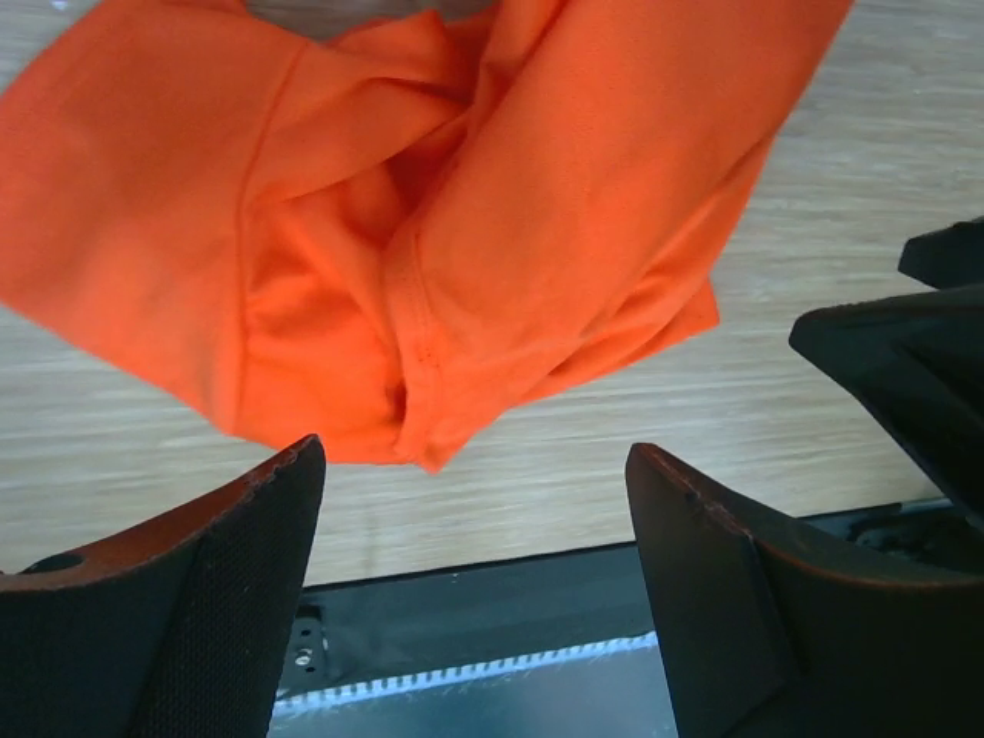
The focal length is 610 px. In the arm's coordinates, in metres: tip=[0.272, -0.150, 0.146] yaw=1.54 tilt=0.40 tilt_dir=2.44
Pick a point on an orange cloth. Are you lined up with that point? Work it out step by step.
Orange cloth: at (377, 237)
Where the gripper would land: (426, 315)
Gap right in the image ~ -0.013 m
Gap up in the image ~ 0.021 m
Image right, in the arm's axes = (cos(yaw), sin(yaw)) = (cos(1.54), sin(1.54)) = (0.031, 1.000)
Image up, in the arm's axes = (-sin(yaw), cos(yaw)) = (-1.000, 0.031)
Move = gap right * image right + gap up * image up = -0.013 * (0.031, 1.000) + 0.021 * (-1.000, 0.031) = (-0.021, -0.012) m
Goal = tip + move = (0.272, -0.150) + (-0.021, -0.012) = (0.251, -0.162) m
Distance to move = sqrt((-0.021)**2 + (-0.012)**2) = 0.024 m
Lined up (within 0.02 m)? 0.024 >= 0.02, so no
